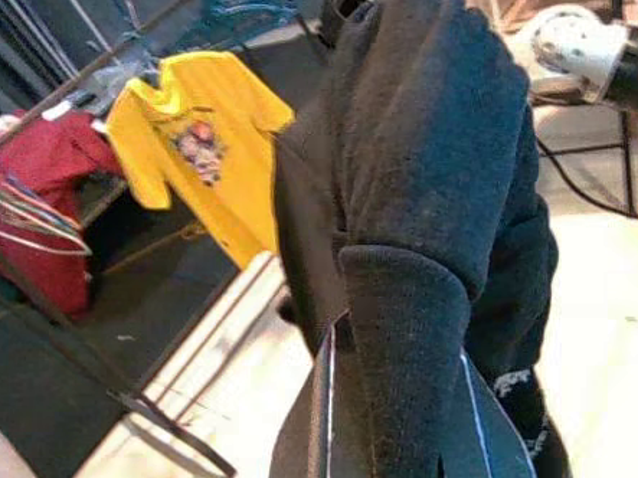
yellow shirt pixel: (195,150)
